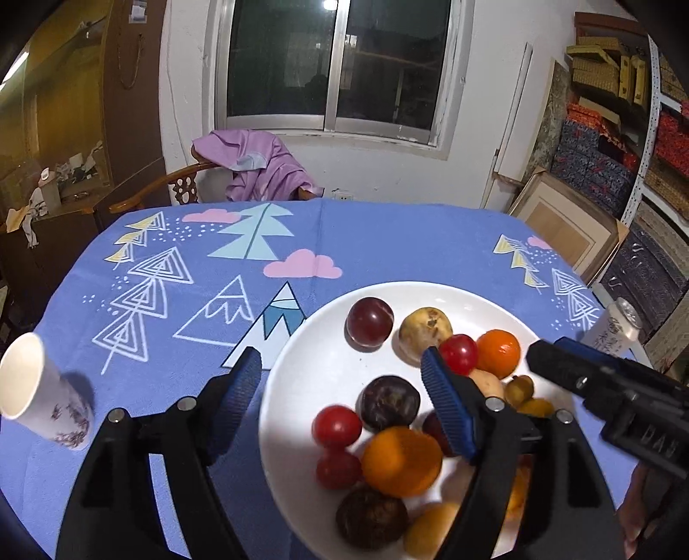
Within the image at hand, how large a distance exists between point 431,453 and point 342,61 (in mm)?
1341

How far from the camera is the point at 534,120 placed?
2.996ft

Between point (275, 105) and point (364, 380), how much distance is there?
129.7 centimetres

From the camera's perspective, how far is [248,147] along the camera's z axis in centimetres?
78.6

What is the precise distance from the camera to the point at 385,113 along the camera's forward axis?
1.091m

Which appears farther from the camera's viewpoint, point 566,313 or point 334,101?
point 334,101

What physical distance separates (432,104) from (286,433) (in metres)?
1.437

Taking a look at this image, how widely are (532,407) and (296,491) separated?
0.176 meters

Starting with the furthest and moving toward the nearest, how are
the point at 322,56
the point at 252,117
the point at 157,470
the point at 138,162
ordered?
1. the point at 252,117
2. the point at 322,56
3. the point at 138,162
4. the point at 157,470

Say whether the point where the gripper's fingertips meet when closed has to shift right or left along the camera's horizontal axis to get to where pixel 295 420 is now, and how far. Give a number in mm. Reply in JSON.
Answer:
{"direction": "left", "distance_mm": 29}

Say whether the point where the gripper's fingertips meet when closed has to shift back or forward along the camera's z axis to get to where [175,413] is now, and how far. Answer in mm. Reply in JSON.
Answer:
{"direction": "back", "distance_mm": 65}

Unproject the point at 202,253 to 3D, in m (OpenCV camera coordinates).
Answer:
(-0.172, -0.038, 0.297)

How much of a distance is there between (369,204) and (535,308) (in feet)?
0.998

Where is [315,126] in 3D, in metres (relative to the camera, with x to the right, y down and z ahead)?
(-0.120, -0.753, 1.106)

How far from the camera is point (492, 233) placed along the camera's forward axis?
0.419m

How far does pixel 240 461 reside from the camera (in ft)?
0.463

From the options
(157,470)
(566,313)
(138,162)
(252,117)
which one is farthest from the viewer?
(252,117)

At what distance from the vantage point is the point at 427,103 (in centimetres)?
105.2

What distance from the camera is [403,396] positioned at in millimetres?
160

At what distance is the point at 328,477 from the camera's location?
118 mm

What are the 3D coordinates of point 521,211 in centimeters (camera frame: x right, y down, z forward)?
(97.3, -39.0, 114.8)

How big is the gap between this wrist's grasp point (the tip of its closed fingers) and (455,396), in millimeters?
65

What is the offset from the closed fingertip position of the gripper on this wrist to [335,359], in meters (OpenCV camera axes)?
(-0.004, 0.024, 0.070)

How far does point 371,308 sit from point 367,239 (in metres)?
0.167

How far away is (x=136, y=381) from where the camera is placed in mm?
166
